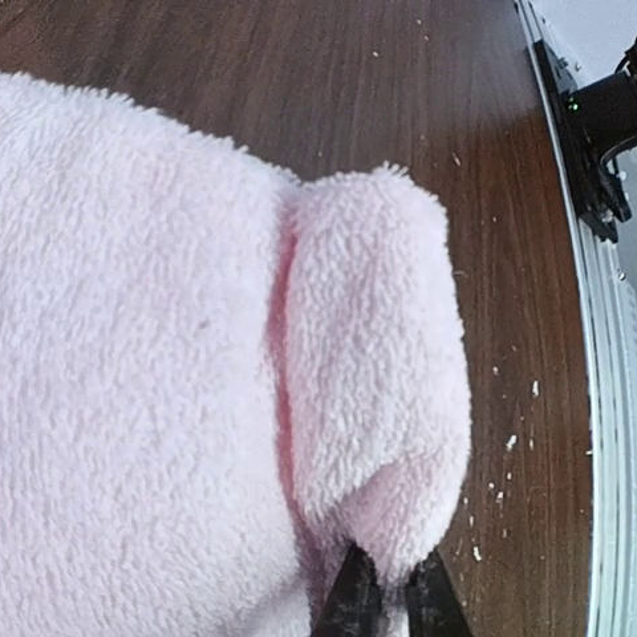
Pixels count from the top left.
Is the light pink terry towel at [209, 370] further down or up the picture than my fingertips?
Up
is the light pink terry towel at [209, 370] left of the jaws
Yes
